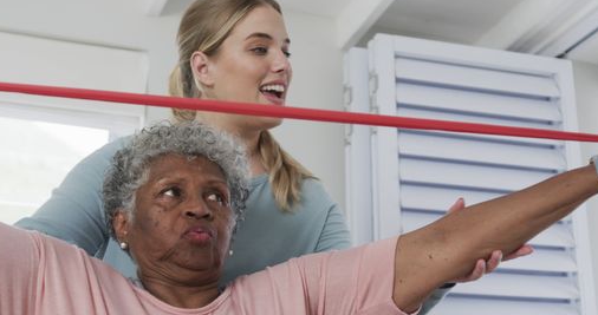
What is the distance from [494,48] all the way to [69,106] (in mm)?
1431

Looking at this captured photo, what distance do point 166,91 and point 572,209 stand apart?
61.9 inches

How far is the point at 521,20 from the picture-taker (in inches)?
114

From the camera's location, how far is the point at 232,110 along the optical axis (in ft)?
4.37

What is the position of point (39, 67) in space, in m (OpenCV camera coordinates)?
(-0.75, -0.26, 2.55)

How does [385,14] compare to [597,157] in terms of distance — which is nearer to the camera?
[597,157]

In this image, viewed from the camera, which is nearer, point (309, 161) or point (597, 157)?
point (597, 157)

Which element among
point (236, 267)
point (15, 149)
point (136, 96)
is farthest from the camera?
point (15, 149)

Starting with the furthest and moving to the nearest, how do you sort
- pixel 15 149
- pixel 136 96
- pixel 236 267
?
pixel 15 149 > pixel 236 267 > pixel 136 96

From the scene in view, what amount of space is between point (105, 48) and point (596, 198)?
1.71m

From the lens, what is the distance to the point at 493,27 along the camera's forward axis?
304 cm

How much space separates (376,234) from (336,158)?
373 mm

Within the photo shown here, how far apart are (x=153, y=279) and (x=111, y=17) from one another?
1466mm

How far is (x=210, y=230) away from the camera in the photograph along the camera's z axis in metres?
1.40

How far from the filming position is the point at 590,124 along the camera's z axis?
310 centimetres

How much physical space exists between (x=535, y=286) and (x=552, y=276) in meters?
0.09

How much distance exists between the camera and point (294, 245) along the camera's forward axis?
1.74 meters

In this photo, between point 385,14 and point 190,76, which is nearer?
point 190,76

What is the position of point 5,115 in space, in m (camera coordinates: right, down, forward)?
(-0.84, -0.12, 2.53)

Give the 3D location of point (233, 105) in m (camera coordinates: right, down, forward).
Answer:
(-0.10, -0.08, 1.33)

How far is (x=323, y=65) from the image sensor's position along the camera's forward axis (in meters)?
2.91

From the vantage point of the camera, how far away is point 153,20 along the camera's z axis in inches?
108

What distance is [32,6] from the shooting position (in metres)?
2.63
